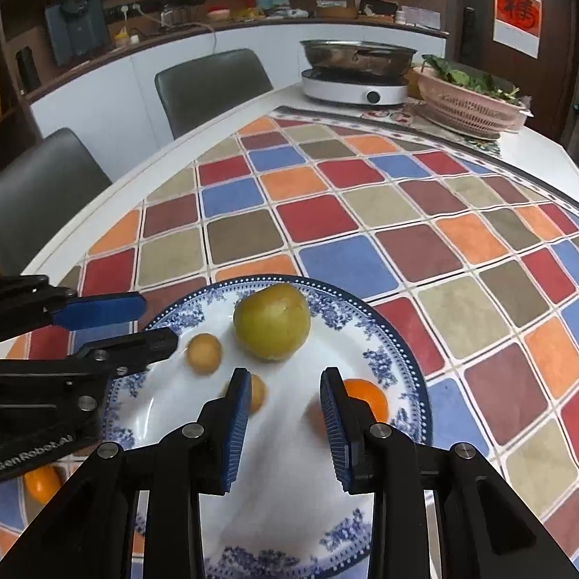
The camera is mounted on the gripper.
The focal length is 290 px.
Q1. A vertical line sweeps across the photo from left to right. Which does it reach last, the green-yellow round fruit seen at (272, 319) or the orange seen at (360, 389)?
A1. The orange.

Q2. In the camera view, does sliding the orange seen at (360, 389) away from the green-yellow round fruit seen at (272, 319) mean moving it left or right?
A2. Right.

